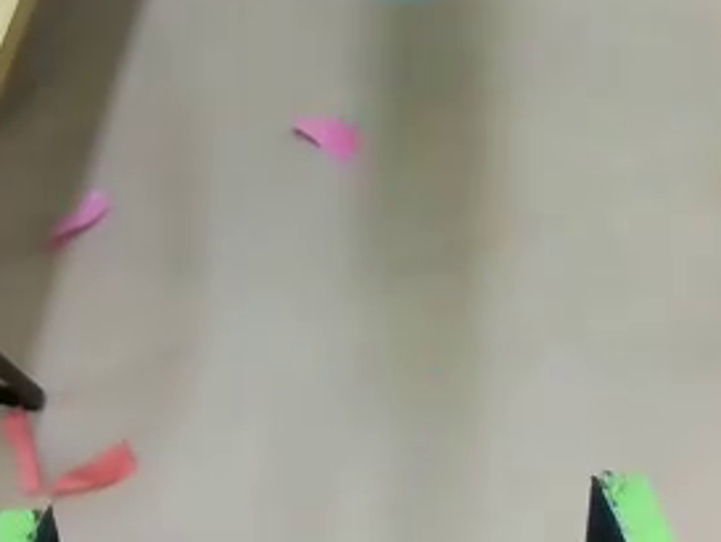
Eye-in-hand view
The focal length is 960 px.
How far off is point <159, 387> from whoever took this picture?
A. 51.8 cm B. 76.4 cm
A
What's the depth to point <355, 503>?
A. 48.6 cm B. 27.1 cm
A
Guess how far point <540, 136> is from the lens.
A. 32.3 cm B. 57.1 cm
B
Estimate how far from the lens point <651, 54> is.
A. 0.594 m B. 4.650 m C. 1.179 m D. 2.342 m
A
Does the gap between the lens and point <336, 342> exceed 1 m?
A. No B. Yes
A
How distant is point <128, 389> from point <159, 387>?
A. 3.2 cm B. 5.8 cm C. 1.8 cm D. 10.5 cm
C
